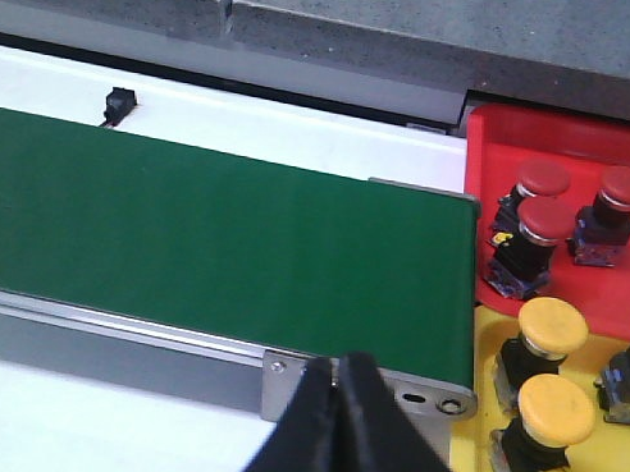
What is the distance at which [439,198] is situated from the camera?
42.4 cm

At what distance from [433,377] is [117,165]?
0.244m

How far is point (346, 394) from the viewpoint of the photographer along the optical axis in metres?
0.095

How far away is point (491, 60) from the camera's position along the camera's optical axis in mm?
529

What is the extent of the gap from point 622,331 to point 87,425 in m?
0.333

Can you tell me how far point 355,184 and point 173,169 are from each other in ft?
0.398

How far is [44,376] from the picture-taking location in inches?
15.23

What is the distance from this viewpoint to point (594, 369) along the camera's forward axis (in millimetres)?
412

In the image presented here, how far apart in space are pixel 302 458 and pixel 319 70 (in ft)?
1.762

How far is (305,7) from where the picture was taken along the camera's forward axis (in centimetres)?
55.2

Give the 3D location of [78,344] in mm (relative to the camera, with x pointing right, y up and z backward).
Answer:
(-148, -68, -404)

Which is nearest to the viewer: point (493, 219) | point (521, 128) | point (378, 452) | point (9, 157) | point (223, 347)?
point (378, 452)

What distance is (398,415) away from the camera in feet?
0.294

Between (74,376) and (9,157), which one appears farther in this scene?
(9,157)

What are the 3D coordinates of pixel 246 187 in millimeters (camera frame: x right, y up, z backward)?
(-45, 32, -415)

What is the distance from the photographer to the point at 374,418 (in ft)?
0.290

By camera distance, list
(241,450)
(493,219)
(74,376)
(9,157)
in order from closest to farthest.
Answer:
(241,450), (74,376), (9,157), (493,219)

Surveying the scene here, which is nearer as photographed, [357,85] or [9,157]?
[9,157]

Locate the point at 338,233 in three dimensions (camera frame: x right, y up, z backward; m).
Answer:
(0.015, 0.002, -0.394)

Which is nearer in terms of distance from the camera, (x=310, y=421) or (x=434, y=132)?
(x=310, y=421)

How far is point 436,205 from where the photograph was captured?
42.0 centimetres

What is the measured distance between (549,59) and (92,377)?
1.398ft

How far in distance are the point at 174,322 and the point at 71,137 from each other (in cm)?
17.5
